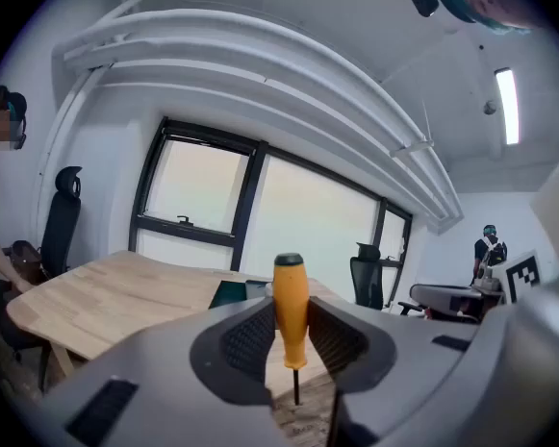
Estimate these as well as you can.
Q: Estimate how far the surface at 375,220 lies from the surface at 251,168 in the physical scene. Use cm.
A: 161.5 cm.
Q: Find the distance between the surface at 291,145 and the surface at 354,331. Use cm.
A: 125.8 cm.
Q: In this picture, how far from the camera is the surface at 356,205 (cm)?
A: 157.4 cm.
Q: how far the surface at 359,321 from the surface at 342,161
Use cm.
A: 132.1 cm.
